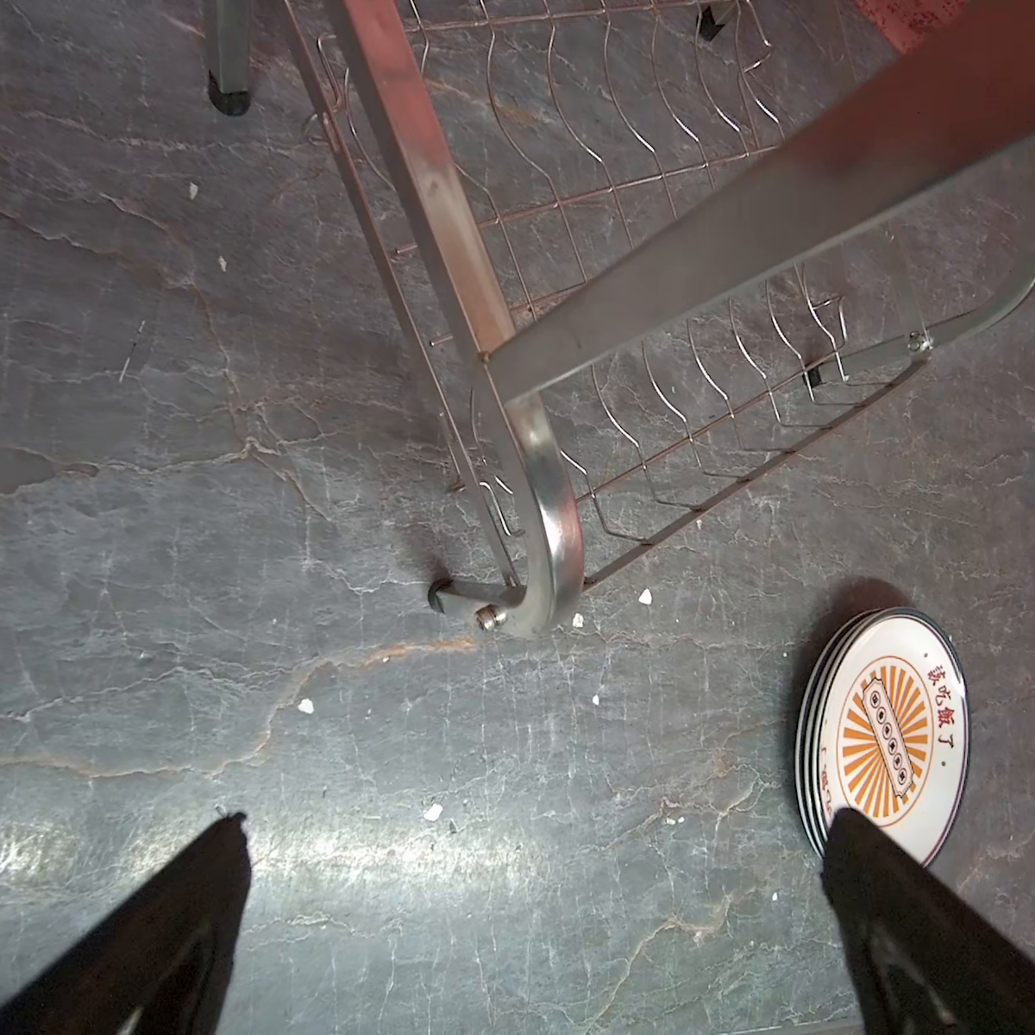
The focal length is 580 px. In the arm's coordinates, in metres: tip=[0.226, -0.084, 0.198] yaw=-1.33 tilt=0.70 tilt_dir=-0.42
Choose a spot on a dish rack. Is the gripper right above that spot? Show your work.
Dish rack: at (433, 206)
Spot straight below the gripper: (334, 662)
Error right in the picture: about -0.004 m
Error up in the picture: about 0.121 m
Picture right, in the arm's axes = (cos(yaw), sin(yaw)) = (cos(-1.33), sin(-1.33)) = (0.238, -0.971)
Picture up, in the arm's axes = (-sin(yaw), cos(yaw)) = (0.971, 0.238)
Move = error right * picture right + error up * picture up = -0.004 * (0.238, -0.971) + 0.121 * (0.971, 0.238) = (0.117, 0.033) m
Goal = tip + move = (0.226, -0.084) + (0.117, 0.033) = (0.343, -0.051) m
Distance to move = sqrt(0.117^2 + 0.033^2) = 0.122 m
Lined up (within 0.02 m)? 0.122 >= 0.02, so no
